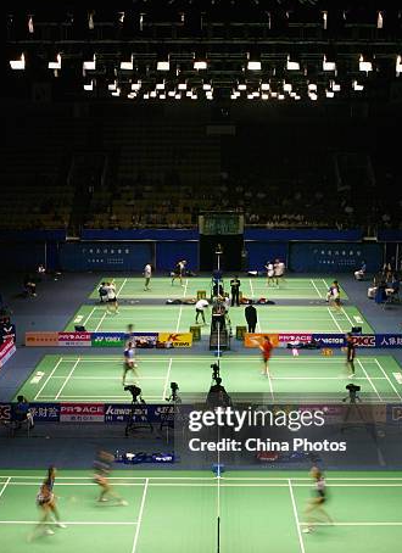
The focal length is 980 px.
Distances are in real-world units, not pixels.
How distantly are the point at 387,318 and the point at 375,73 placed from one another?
1420 centimetres

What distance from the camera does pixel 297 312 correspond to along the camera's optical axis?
44.9 m

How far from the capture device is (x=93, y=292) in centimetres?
4989

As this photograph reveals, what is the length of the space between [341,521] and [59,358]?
16946 millimetres

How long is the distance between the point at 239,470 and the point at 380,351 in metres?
13.6

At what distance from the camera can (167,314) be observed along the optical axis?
44.3 meters

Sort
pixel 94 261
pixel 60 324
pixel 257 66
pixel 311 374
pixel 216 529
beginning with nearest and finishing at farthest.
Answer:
pixel 216 529
pixel 257 66
pixel 311 374
pixel 60 324
pixel 94 261

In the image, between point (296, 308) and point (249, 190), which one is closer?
point (296, 308)

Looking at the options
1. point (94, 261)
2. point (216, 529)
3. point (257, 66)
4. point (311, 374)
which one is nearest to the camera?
point (216, 529)

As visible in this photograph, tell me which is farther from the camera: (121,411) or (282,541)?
(121,411)

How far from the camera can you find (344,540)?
2020cm

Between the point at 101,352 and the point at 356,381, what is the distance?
393 inches

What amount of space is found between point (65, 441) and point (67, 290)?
24781mm

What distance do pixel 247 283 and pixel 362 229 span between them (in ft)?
27.6

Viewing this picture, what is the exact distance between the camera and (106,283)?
154 ft

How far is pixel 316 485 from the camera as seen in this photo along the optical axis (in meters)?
21.4

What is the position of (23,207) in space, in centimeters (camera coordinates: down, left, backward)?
(-426, 1097, -6061)

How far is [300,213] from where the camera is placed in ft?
202

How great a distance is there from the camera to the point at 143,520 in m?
21.2

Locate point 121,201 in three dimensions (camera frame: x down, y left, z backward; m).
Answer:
(-4.72, 5.03, -61.64)

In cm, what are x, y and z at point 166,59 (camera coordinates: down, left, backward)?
(-580, 93, -2622)

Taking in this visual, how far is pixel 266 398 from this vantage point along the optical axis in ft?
77.3

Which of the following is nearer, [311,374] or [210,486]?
[210,486]
